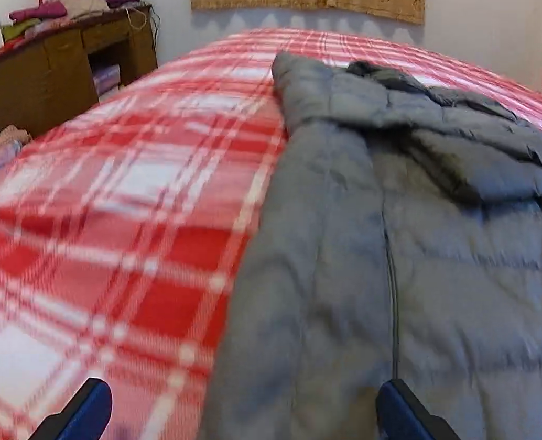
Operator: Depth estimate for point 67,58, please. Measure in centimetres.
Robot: 122.6 cm
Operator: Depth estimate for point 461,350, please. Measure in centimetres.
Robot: 11.6 cm
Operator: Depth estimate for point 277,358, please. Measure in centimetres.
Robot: 10.7 cm
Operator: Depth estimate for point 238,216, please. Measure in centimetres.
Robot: 19.9 cm
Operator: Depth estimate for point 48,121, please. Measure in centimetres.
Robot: 128.0 cm
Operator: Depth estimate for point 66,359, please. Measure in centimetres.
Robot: 12.2 cm
